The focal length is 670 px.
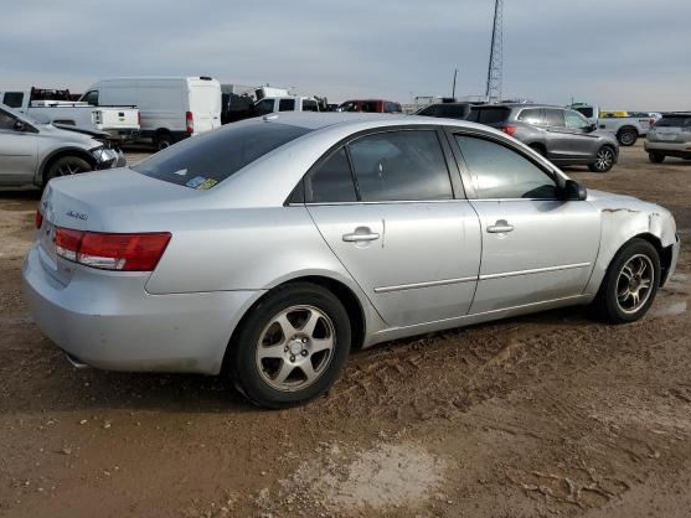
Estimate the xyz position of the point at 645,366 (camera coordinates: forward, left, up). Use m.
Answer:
(4.07, -1.83, -0.65)

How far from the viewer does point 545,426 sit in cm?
329

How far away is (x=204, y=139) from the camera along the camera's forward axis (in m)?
4.01

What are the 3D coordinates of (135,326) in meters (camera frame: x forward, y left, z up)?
(2.91, 0.92, -0.30)

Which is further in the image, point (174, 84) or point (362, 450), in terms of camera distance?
point (174, 84)

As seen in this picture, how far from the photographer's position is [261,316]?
3117 millimetres

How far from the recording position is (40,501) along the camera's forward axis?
8.54ft

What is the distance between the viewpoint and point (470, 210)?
3.82 metres

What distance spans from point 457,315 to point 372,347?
24.1 inches

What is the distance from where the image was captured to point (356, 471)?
2870mm

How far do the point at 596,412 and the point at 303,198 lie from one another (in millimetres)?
1865

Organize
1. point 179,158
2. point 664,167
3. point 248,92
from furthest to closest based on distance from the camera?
point 248,92 → point 664,167 → point 179,158

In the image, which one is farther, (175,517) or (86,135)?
(86,135)

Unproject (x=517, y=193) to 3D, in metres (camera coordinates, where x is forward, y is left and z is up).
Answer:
(4.12, -1.07, 0.40)

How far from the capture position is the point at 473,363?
4.00m

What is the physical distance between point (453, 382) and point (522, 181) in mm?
1356

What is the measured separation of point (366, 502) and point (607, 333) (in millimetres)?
2628

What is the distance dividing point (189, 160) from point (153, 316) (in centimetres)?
113

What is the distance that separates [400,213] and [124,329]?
4.97ft

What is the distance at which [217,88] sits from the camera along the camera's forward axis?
67.6 ft

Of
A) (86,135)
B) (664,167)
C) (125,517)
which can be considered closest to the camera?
(125,517)

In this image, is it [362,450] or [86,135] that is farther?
[86,135]

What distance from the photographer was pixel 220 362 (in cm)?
312
